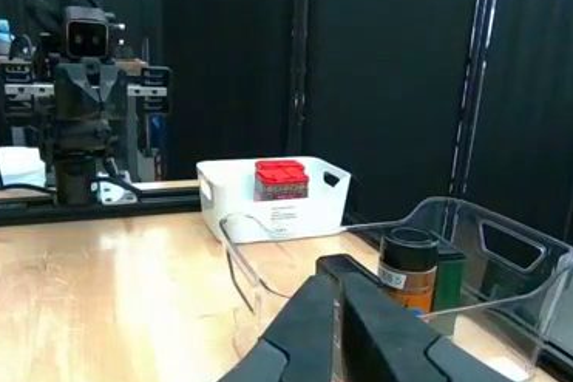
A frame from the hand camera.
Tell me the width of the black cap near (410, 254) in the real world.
Around 4.1 centimeters
